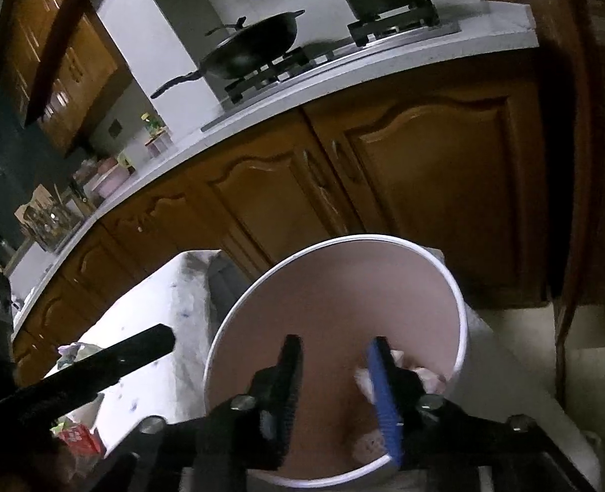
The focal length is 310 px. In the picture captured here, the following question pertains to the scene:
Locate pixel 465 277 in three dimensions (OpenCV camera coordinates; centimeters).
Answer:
(42.6, 8.0, 72.5)

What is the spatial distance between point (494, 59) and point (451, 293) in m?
0.434

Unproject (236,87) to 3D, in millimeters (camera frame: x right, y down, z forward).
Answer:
(-205, -478, 830)

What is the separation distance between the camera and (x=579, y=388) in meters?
0.465

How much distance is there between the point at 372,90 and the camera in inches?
19.55

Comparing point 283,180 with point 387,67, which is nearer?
point 387,67

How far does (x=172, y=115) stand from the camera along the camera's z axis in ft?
3.604

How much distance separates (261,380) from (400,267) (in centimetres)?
17.6

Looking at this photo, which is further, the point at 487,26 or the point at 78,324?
the point at 78,324

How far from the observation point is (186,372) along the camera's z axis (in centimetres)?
29.0

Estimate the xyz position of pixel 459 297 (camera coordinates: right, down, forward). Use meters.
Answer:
(0.091, 0.029, 0.162)

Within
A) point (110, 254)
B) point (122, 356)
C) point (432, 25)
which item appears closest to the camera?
point (122, 356)

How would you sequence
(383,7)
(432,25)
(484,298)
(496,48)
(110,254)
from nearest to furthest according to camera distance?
(496,48) → (432,25) → (383,7) → (484,298) → (110,254)

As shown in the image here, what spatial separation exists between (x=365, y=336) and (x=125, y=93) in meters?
1.819

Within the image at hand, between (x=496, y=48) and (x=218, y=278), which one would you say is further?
(x=218, y=278)

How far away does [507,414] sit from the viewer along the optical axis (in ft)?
0.832

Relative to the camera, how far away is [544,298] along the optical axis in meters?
0.665

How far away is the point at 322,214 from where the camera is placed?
0.765m

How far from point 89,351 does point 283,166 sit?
0.556 meters

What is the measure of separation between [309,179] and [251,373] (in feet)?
1.700

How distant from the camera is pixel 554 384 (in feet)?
1.724

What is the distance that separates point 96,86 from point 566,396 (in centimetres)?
204.4

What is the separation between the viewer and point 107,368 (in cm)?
12.7
